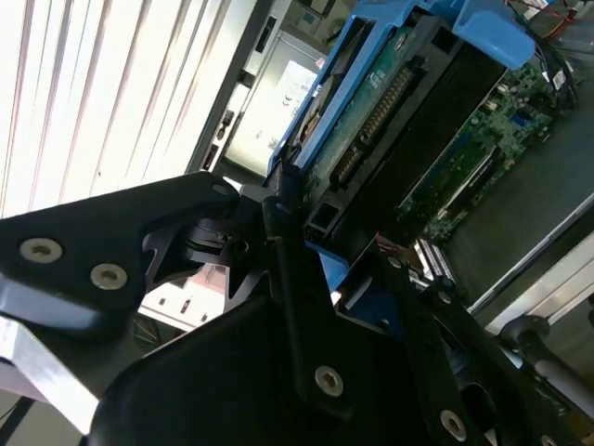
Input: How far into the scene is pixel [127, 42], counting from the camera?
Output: Approx. 435 millimetres
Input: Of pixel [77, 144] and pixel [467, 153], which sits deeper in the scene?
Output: Pixel [77, 144]
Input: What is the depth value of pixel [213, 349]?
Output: Approx. 69 millimetres
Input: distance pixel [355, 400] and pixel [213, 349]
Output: Approx. 28 millimetres
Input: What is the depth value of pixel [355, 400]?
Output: Approx. 66 millimetres
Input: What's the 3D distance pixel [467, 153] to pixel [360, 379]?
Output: Approx. 417 millimetres
